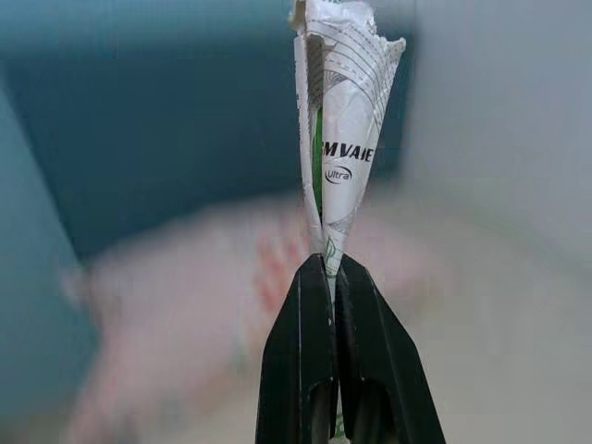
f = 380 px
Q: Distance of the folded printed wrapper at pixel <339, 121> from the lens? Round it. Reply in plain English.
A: The folded printed wrapper at pixel <339, 121> sits about 9cm away.
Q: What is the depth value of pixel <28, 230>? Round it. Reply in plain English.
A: Roughly 87cm.
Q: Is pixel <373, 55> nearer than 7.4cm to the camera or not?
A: Nope.
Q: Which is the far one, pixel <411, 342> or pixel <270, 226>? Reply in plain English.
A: Pixel <270, 226> is more distant.
